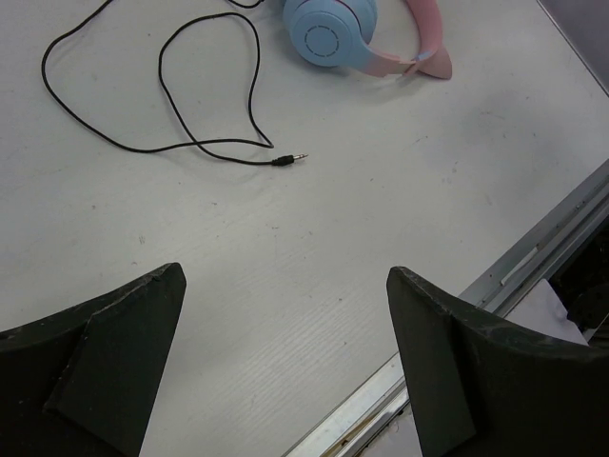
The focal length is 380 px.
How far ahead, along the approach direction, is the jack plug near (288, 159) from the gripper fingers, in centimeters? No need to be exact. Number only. 19
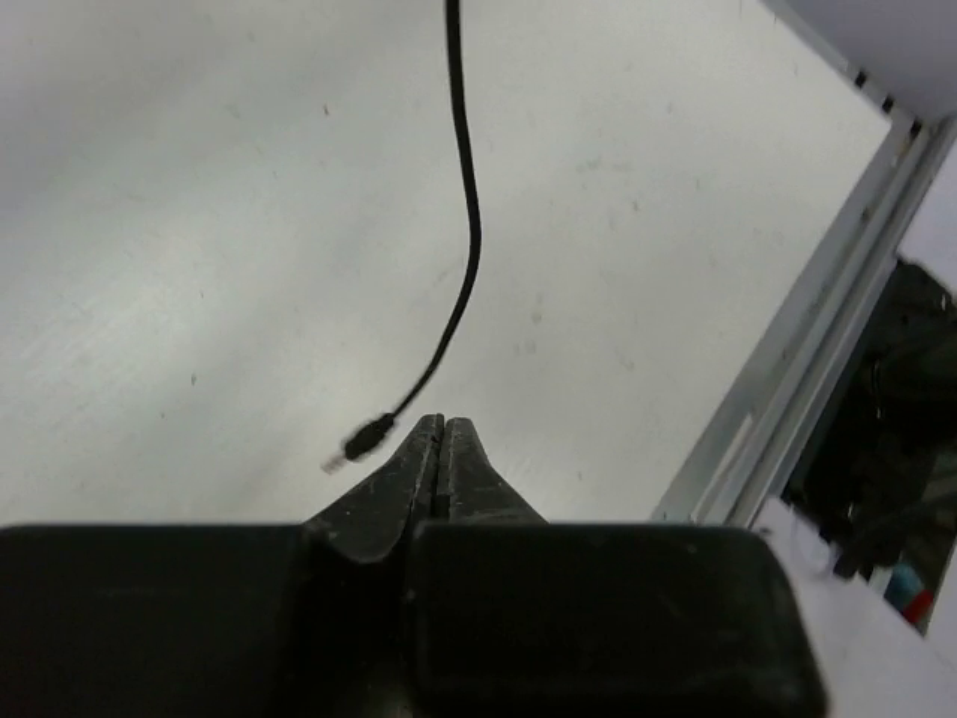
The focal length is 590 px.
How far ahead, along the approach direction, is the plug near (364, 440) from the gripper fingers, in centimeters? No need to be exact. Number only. 6
